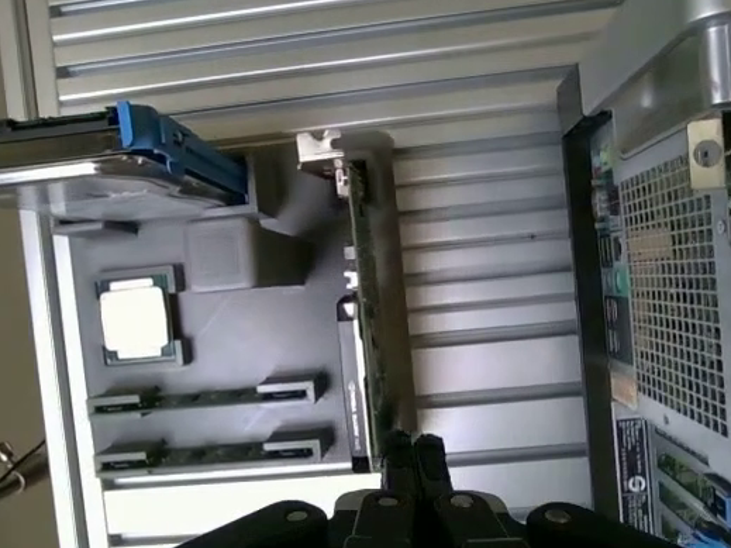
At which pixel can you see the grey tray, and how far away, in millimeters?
(245, 324), 351 millimeters

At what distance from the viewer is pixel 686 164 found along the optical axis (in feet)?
0.709

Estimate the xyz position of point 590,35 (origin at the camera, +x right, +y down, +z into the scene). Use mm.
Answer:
(136, -144, 339)

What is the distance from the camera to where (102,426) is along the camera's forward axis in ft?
1.189

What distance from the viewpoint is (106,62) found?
14.63 inches

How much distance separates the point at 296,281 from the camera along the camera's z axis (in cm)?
31.2

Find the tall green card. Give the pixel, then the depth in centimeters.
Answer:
(361, 324), 27.1 centimeters

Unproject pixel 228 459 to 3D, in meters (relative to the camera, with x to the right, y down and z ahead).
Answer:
(-0.085, 0.115, 0.338)

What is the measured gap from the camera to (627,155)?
0.892 ft

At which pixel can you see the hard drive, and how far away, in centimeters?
(76, 169), 21.0 centimeters

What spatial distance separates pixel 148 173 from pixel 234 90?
0.159 meters

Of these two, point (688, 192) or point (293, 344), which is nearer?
point (688, 192)

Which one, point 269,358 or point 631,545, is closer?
point 631,545

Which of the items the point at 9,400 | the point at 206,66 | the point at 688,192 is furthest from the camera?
the point at 9,400

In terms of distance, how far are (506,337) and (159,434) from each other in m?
0.233

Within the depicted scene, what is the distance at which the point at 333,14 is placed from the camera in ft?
1.177

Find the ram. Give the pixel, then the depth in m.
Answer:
[202, 397], 0.350 m

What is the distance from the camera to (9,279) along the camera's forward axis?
1271mm

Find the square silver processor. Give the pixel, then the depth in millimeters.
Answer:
(140,317), 345 millimeters

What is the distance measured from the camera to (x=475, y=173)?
13.77 inches

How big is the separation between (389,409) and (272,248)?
124 mm

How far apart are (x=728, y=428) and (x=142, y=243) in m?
0.330
